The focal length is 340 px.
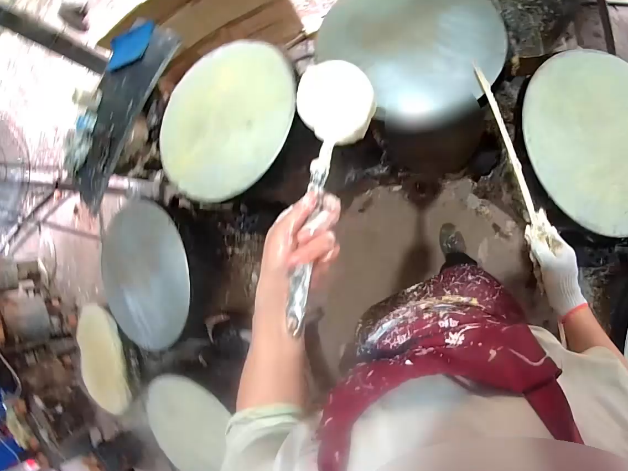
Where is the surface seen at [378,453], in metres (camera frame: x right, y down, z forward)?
(0.040, 0.152, 0.200)

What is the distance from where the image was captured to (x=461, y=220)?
4.155 feet

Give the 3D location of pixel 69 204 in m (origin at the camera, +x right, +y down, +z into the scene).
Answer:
(-1.917, -0.263, 2.133)

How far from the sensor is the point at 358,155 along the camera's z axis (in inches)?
49.67

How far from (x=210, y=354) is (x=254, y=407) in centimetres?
57.3

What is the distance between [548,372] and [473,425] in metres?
0.082

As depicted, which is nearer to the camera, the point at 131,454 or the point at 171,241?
the point at 171,241

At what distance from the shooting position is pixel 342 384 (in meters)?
0.319

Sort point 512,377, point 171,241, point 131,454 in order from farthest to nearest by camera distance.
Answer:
point 131,454
point 171,241
point 512,377

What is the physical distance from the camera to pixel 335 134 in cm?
41.3

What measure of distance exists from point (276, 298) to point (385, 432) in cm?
18.1

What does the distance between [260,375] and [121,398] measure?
2.793ft

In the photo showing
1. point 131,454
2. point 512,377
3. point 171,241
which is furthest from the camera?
point 131,454

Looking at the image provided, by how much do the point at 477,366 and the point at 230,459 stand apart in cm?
26.3

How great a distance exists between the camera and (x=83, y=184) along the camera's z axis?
925 mm

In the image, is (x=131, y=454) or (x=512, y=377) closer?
(x=512, y=377)

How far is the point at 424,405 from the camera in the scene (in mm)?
235

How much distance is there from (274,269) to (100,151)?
2.764 feet

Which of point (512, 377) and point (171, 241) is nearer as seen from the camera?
point (512, 377)

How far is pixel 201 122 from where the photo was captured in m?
0.742

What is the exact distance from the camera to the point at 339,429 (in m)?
0.254

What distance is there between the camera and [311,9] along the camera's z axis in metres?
1.582

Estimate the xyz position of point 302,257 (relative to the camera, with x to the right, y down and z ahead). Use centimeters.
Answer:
(-1.2, 2.2, 33.6)
